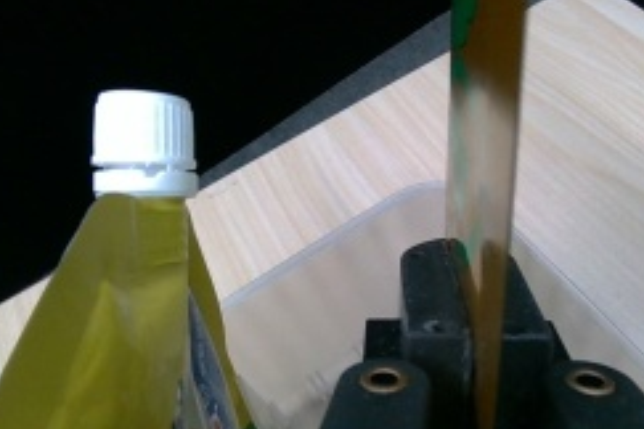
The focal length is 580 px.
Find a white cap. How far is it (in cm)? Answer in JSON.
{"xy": [144, 157], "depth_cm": 9.4}
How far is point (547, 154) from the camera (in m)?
0.338
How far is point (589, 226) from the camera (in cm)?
30.7
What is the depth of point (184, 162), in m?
0.100
